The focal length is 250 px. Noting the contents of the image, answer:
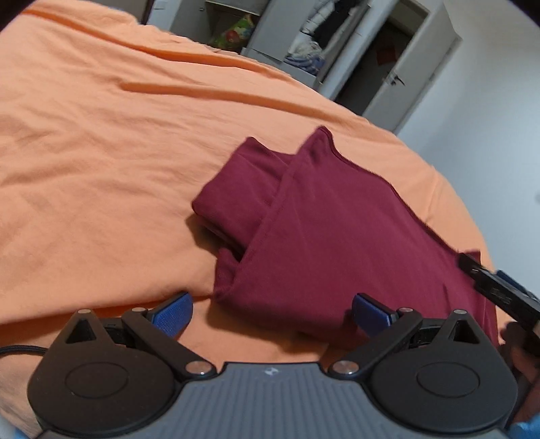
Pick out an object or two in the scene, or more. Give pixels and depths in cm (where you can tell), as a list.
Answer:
- orange bedsheet (101, 169): 16.6 cm
- grey open wardrobe (304, 44): 217.2 cm
- soft bed (101, 152): 17.5 cm
- dark red knit garment (324, 236)

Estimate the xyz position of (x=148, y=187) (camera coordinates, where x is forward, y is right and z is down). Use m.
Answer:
(0.182, -0.097, -0.037)

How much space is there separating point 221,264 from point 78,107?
232mm

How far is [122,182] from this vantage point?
17.1 centimetres

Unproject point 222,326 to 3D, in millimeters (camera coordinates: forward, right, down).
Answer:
(143, -29, 55)

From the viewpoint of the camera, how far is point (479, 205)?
1489mm

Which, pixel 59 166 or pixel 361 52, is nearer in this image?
pixel 59 166

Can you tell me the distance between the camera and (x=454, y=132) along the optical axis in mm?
1998

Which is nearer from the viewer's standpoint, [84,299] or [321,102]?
[84,299]

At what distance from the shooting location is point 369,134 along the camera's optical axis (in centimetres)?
62.5

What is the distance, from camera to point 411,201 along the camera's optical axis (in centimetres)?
46.1

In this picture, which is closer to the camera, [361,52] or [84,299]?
[84,299]

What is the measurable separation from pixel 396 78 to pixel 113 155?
7.953 feet

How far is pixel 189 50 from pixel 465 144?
2476mm

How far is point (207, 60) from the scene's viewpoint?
491mm

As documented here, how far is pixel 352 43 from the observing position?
2022 mm

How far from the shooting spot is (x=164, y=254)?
153 millimetres

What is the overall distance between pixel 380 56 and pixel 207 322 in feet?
14.369
